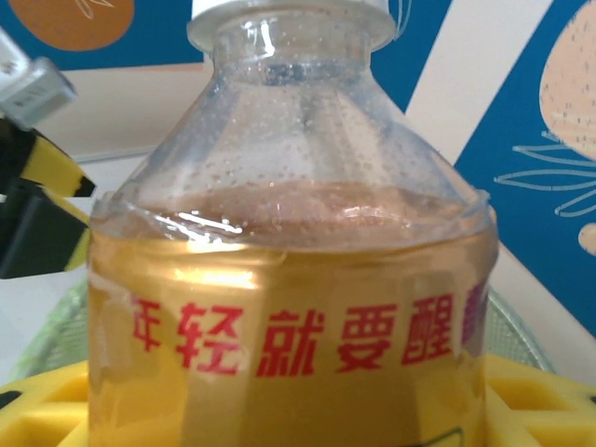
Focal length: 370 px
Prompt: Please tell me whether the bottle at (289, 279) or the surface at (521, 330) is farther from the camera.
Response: surface at (521, 330)

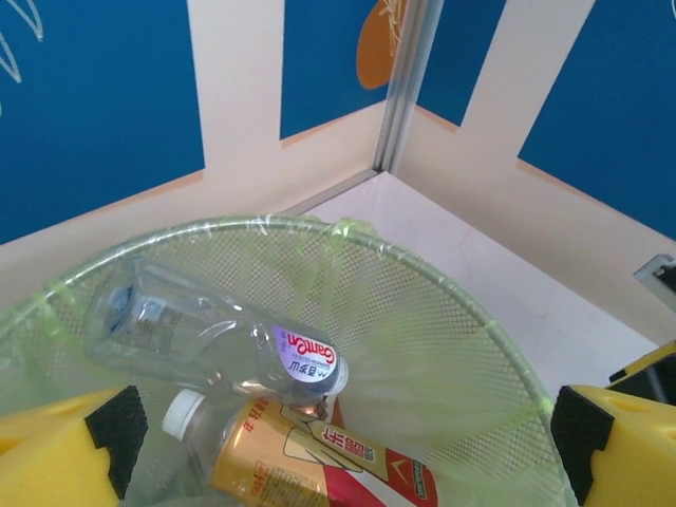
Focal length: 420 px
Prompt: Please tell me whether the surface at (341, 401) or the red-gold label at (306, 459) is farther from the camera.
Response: surface at (341, 401)

